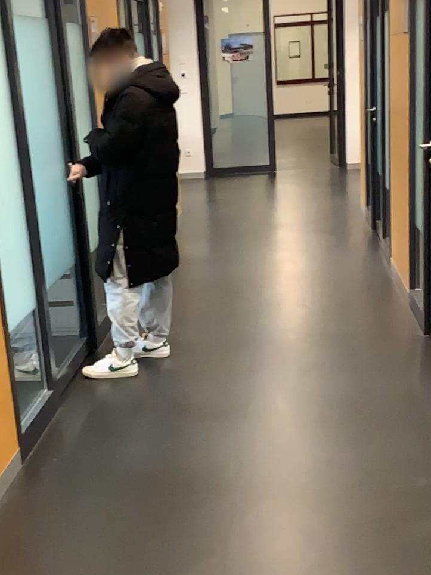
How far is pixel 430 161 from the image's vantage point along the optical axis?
16.3 ft

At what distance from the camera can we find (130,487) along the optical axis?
137 inches

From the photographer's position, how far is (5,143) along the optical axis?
152 inches

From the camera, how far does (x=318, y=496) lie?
331cm

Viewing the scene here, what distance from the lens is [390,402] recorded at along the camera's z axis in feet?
13.7

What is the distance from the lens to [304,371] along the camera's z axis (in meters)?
4.63

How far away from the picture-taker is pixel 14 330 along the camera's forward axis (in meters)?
4.02

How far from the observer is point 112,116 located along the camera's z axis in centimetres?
477
